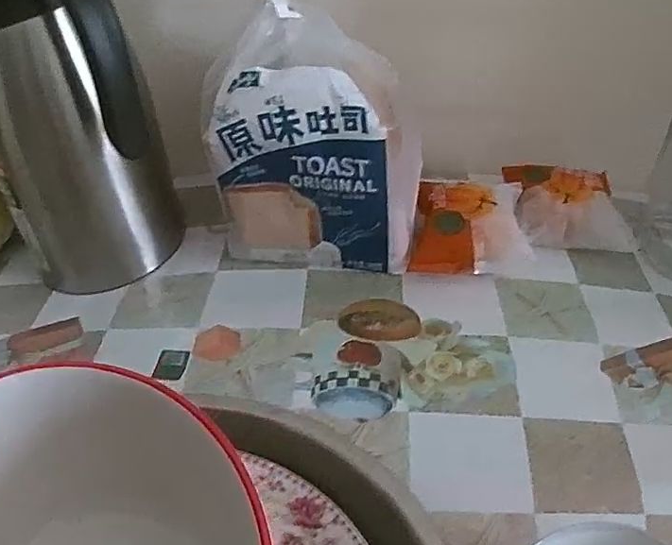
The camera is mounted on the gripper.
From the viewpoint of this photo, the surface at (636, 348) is 35.9 centimeters away.
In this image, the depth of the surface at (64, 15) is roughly 31.6 centimeters.
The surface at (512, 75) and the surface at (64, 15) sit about 34.5 centimeters from each other.
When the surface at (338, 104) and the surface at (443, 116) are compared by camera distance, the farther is the surface at (443, 116).
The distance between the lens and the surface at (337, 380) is 33.8 centimeters.
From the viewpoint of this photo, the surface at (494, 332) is 36.8 centimeters away.
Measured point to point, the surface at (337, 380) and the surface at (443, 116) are 27.6 centimeters apart.
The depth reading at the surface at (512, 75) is 46.7 centimeters.
